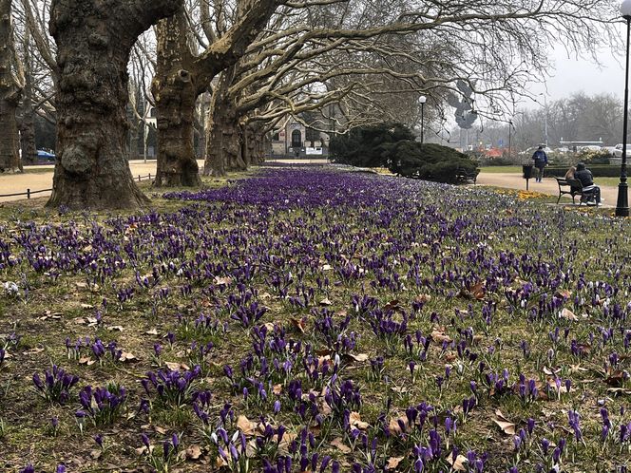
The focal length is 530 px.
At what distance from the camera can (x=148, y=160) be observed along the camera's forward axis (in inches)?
2844

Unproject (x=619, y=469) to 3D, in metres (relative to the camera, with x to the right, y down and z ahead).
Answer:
(1.19, 0.91, 2.07)

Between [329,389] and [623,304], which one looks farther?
[623,304]

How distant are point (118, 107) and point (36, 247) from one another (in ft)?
16.4

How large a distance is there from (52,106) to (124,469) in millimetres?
46663

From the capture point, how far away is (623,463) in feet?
7.44

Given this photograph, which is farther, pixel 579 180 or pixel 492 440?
pixel 579 180

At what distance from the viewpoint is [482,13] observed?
18.1 metres

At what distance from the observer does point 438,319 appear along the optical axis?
4250 mm

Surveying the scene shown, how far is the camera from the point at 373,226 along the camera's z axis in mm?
9422

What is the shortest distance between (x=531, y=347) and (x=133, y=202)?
9.28m

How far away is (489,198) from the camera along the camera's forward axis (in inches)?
656

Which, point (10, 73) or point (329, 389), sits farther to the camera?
point (10, 73)

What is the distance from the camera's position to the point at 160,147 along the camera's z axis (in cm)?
1748

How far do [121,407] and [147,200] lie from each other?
993 cm

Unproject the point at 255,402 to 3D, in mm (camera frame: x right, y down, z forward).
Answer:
(-317, 871, 2779)

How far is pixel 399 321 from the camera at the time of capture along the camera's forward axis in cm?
417

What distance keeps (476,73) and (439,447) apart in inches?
783

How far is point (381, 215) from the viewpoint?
1068 centimetres

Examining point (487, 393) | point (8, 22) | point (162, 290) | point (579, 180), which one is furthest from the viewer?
point (8, 22)

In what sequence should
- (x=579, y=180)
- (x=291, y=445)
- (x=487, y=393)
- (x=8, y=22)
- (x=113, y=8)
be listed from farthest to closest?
(x=8, y=22), (x=579, y=180), (x=113, y=8), (x=487, y=393), (x=291, y=445)

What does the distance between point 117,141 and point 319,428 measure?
977 centimetres

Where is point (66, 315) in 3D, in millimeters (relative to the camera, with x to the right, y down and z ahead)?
(-1985, 631, 4211)
